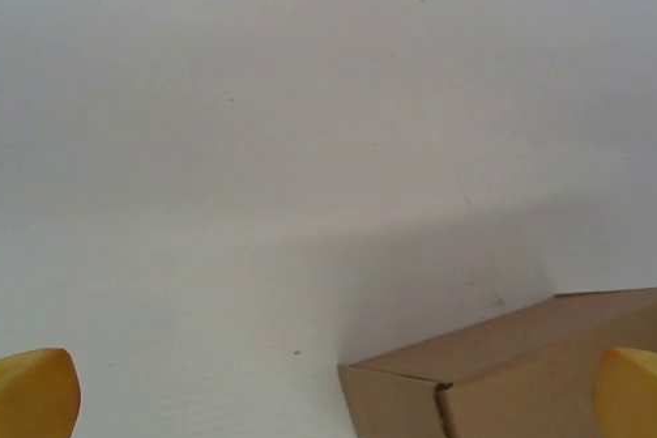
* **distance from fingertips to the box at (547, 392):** 11.8 centimeters.
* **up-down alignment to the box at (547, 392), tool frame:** 7.2 centimeters down.
